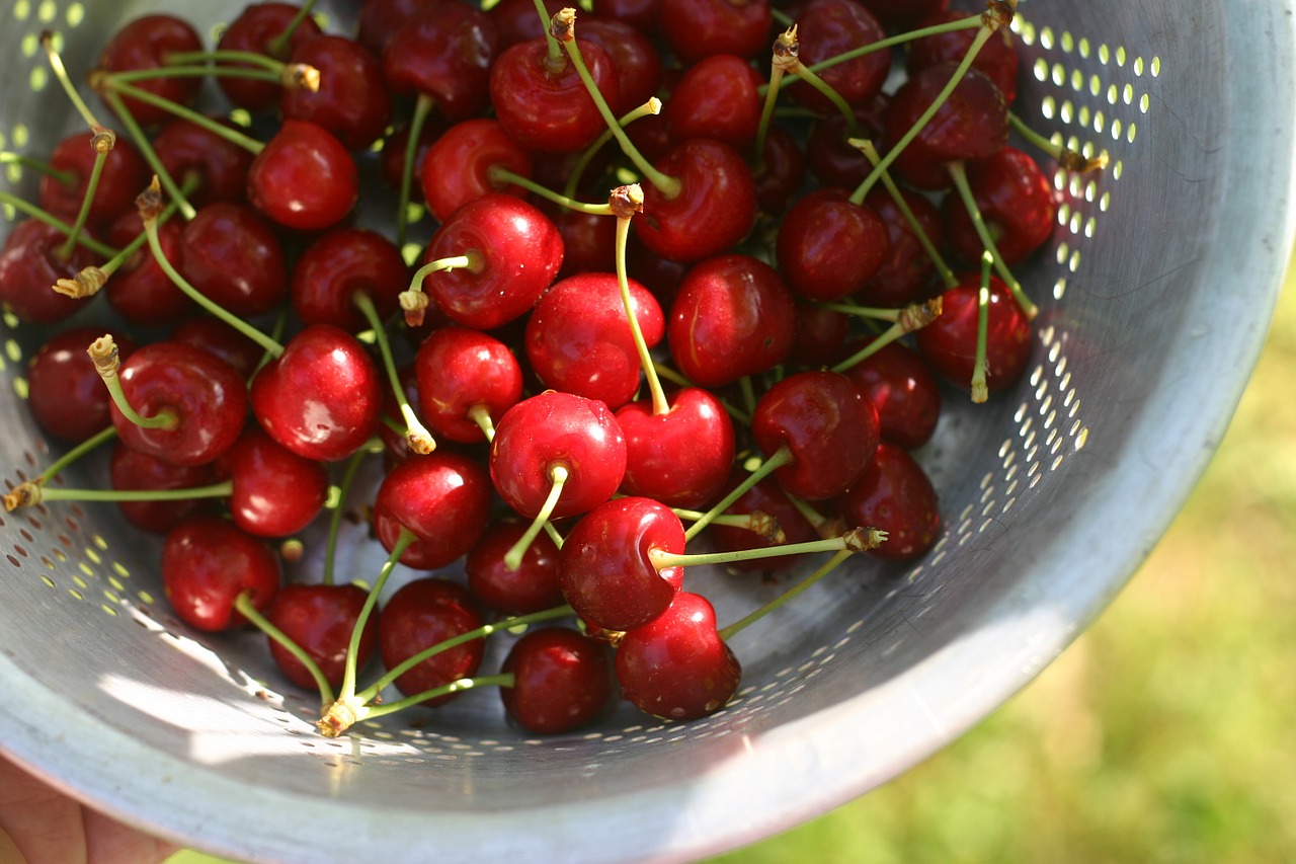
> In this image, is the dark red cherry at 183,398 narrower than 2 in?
Yes.
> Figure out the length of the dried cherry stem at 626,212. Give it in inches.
1.4 in.
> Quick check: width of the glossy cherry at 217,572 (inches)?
0.9 in.
